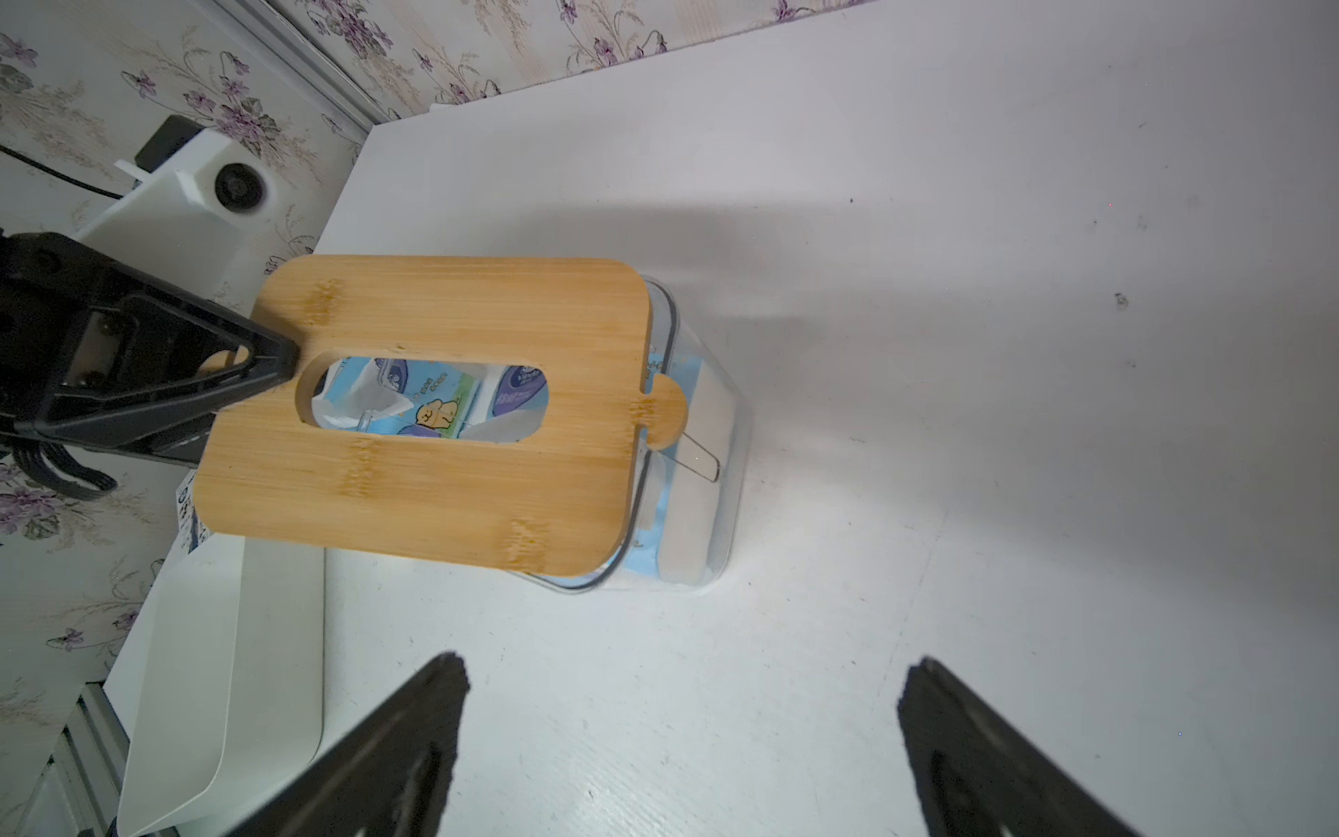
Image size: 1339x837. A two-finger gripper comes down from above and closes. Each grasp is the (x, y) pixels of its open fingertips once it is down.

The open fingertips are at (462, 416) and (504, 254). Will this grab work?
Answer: Yes

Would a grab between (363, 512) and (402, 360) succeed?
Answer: No

